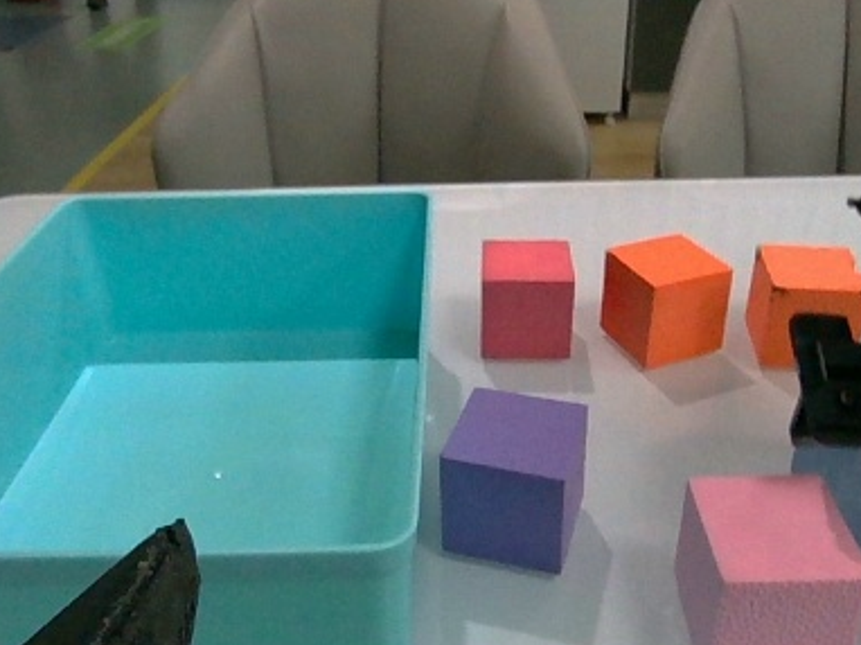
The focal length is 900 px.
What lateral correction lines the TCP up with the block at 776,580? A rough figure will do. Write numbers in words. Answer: right four inches
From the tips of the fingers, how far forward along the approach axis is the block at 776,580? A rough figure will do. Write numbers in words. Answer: seven inches
